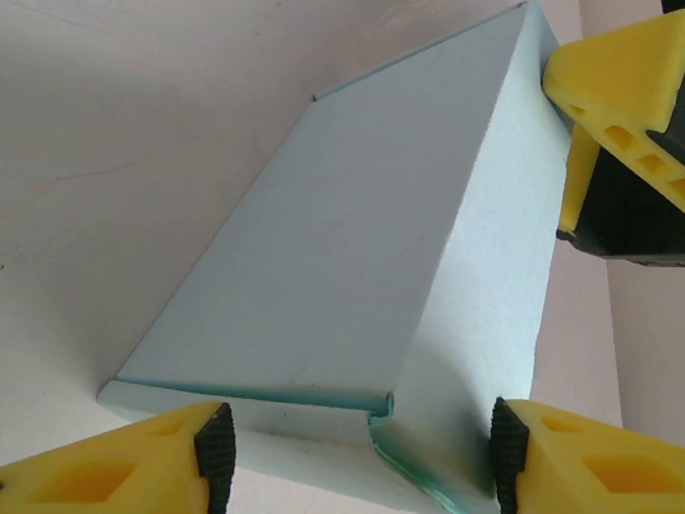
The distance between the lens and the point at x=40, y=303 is 13.4 centimeters.
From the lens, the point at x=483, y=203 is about 11.7 centimeters away.
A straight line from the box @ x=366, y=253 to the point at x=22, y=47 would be 10.9 centimeters long.
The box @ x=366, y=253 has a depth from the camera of 11.8 centimeters.
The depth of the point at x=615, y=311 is 67.9 centimeters.
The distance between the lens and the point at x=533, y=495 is 7.3 centimeters.
